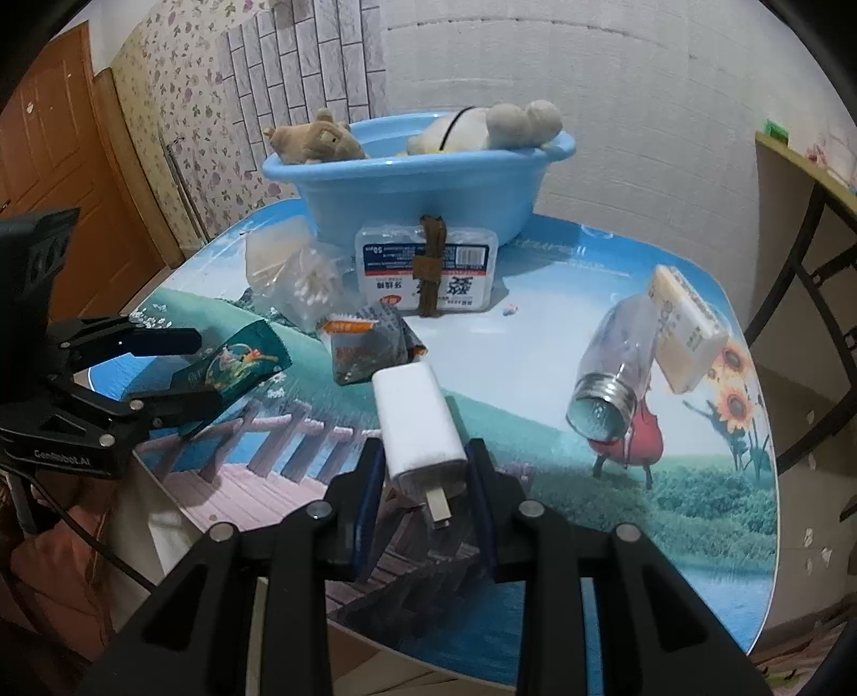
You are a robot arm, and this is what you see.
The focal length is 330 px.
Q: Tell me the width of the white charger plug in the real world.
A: About 2.5 cm across.
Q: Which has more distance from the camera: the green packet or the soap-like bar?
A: The green packet is further.
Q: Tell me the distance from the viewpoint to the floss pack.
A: Roughly 18.0 cm.
